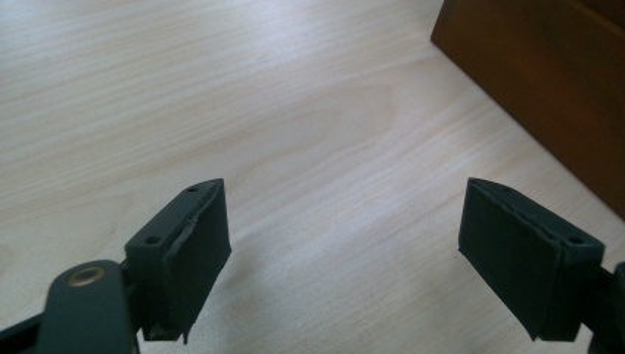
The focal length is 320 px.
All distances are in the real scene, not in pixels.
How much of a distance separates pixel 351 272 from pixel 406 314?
0.076 ft

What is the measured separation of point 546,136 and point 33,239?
21.3cm

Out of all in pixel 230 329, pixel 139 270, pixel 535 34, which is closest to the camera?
pixel 139 270

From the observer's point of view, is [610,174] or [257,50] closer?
[610,174]

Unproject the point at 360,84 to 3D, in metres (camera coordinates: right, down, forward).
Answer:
(0.024, -0.046, 0.160)

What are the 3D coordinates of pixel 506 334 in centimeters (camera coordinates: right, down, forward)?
(6.5, 5.3, 10.7)

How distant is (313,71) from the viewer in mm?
164

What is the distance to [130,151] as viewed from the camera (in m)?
0.140

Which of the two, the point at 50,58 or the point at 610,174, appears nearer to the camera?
the point at 610,174

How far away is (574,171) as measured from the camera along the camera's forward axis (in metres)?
0.134

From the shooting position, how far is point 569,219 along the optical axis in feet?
0.415

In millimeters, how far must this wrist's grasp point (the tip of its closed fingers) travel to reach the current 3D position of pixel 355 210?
17

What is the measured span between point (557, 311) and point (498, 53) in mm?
119

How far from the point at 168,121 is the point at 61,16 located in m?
0.108

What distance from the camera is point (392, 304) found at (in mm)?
111

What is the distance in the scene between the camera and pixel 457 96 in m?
0.157

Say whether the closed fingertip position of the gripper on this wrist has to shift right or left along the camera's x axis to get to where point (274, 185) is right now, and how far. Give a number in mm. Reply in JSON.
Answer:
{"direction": "left", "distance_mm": 25}

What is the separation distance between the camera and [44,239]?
12.0 centimetres

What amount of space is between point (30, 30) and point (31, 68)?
0.032m

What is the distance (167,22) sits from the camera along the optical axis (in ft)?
0.594

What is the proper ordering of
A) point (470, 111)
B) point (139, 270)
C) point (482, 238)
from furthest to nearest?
1. point (470, 111)
2. point (482, 238)
3. point (139, 270)

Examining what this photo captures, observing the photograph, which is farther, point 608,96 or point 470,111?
point 470,111

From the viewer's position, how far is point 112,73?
6.36 inches

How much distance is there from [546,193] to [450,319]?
69mm

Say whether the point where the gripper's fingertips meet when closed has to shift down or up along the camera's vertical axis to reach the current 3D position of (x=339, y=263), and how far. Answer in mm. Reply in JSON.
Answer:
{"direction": "down", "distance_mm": 24}

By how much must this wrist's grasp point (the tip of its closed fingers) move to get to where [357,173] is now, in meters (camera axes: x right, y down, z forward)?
(0.009, -0.009, 0.022)

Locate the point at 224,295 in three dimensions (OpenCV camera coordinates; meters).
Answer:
(-0.031, 0.041, 0.111)
